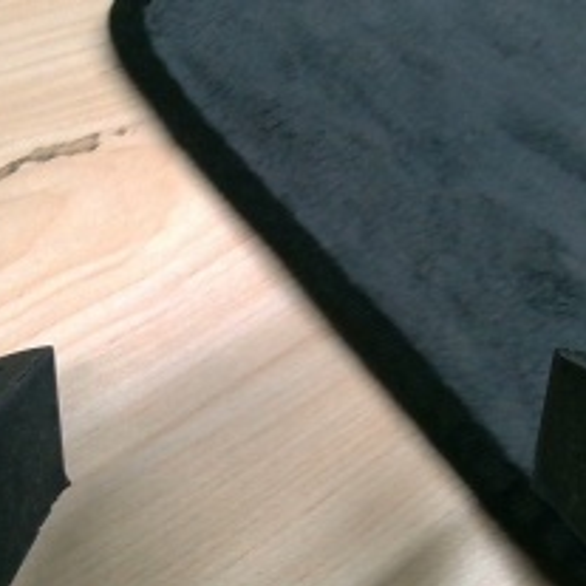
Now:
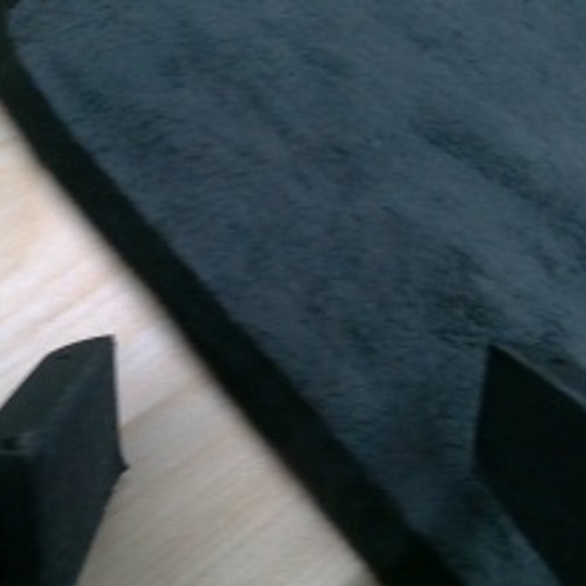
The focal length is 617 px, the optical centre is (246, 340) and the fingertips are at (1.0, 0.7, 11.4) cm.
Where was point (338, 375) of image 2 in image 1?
[444, 333]
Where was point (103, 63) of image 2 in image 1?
[226, 57]
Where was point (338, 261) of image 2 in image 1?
[439, 237]
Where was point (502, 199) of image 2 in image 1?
[581, 191]
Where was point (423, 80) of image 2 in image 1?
[508, 83]
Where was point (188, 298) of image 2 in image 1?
[312, 261]
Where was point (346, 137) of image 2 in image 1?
[442, 130]
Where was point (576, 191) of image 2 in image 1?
out of view
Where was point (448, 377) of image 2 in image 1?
[539, 340]
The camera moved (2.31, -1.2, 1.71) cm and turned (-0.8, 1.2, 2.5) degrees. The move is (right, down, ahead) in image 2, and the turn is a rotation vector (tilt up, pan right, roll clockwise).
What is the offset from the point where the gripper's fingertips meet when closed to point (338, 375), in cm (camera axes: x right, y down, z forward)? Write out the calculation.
Match in image 1: (444, 333)
Lens distortion: small
Corrected for the turn = (444, 333) rotated by (0.8, -1.2, -2.5) degrees = (429, 316)
Parallax in x = 429 − 338 = 91 px
Pixels from centre = 429 − 246 = 183 px
Depth = (focal length × move right − pixels from centre × move ahead) ÷ parallax = (617 × 2.31 − 183 × 1.71) ÷ 91 = (1425.27 − 312.93) ÷ 91 = 1112.34 ÷ 91 = 12.2 cm
Right of the camera = (x − centre x) × depth ÷ focal length = (338 − 246) × 12.2 ÷ 617 = 1.8 cm
Down from the camera = (y − centre y) × depth ÷ focal length = (375 − 340) × 12.2 ÷ 617 = 0.7 cm
Offset = (right, down, depth) − fingertips = (1.8, 0.7, 12.2) − (1.0, 0.7, 11.4) = (0.8, 0.0, 0.8) cm
Between the fingers? maybe
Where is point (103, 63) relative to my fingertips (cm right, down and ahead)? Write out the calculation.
Match in image 1: (226, 57)
Lens distortion: small
Corrected for the turn = (226, 57) rotated by (0.8, -1.2, -2.5) degrees = (200, 48)
Parallax in x = 200 − 103 = 97 px
Pixels from centre = 200 − 246 = -46 px
Depth = (focal length × move right − pixels from centre × move ahead) ÷ parallax = (617 × 2.31 − (-46) × 1.71) ÷ 97 = (1425.27 − (-78.66)) ÷ 97 = 1503.93 ÷ 97 = 15.5 cm
Right of the camera = (x − centre x) × depth ÷ focal length = (103 − 246) × 15.5 ÷ 617 = -3.6 cm
Down from the camera = (y − centre y) × depth ÷ focal length = (63 − 340) × 15.5 ÷ 617 = -7.0 cm
Offset = (right, down, depth) − fingertips = (-3.6, -7.0, 15.5) − (1.0, 0.7, 11.4) = (-4.6, -7.7, 4.1) cm
Between the fingers? no
